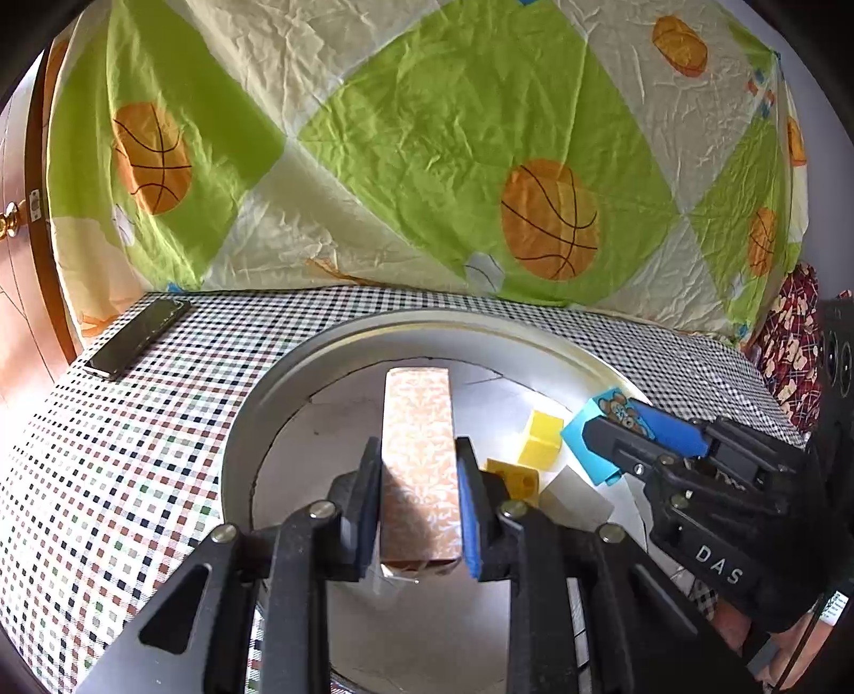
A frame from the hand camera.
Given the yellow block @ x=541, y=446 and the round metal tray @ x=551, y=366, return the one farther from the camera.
Probably the round metal tray.
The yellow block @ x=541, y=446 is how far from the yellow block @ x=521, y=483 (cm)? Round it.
About 5 centimetres.
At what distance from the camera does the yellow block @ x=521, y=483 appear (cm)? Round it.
It's roughly 16 centimetres from the lens.
